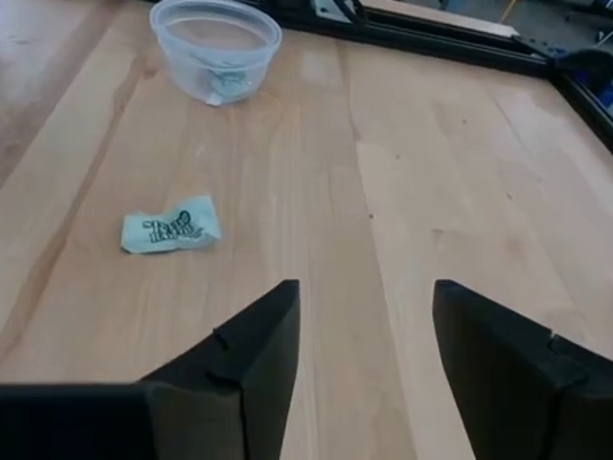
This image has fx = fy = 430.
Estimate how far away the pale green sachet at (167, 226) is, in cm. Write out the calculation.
Real span ≈ 5.4 cm
Endpoints: (122, 232), (217, 220)
Apparent span = √((217 - 122)² + (232 - 220)²) = 96 px
Depth = focal length × real span / apparent span = 430 × 5.4 / 96 = 24.2 cm
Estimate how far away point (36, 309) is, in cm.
20.9
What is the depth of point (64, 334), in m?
0.204
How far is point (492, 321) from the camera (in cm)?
8.0
